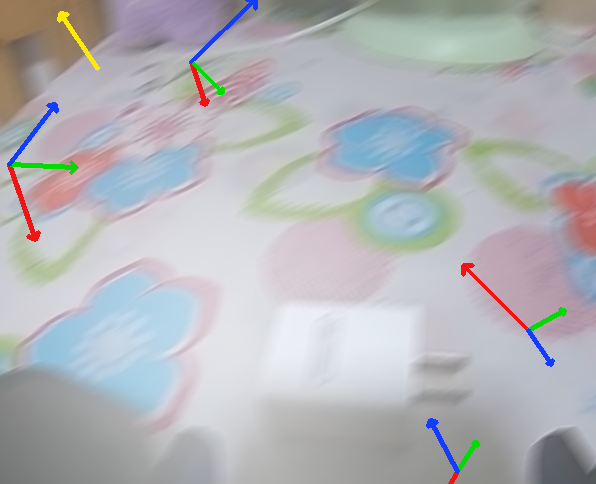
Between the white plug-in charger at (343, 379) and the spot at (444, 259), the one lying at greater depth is the spot at (444, 259).
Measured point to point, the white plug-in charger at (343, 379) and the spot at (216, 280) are 9.0 cm apart.
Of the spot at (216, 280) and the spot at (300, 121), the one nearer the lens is the spot at (216, 280).
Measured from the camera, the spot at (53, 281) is 23.5 cm away.
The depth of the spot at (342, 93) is 34.5 cm.
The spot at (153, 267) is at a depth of 23.2 cm.
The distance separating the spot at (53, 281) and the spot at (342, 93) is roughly 21.6 cm.
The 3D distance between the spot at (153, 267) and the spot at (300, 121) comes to 13.8 cm.
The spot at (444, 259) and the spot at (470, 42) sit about 23.1 cm from each other.
